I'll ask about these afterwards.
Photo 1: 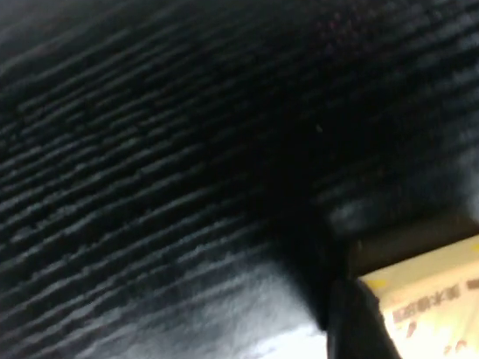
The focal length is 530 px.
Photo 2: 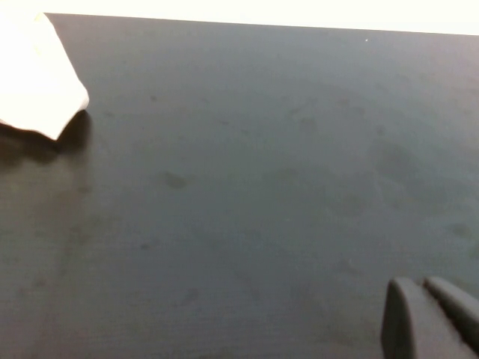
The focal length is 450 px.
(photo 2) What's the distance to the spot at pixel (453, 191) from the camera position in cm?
35
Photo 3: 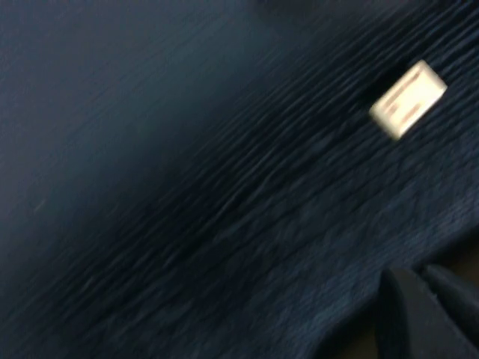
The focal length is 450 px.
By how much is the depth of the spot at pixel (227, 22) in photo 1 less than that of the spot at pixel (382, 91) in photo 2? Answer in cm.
35
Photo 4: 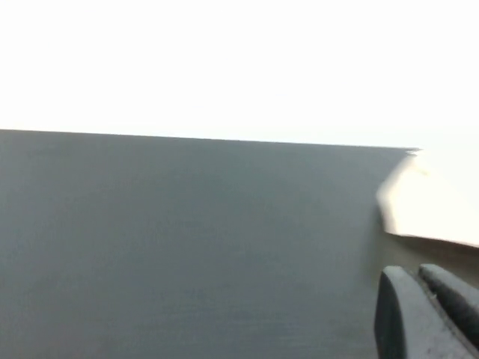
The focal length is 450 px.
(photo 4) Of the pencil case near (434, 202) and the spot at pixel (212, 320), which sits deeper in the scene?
pencil case near (434, 202)
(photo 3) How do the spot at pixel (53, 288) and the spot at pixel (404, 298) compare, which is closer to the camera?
spot at pixel (404, 298)
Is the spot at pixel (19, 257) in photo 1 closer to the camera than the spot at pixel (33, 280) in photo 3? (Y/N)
Y
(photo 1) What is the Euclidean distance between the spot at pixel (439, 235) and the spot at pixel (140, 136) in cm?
6
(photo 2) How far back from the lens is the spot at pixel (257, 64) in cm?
44
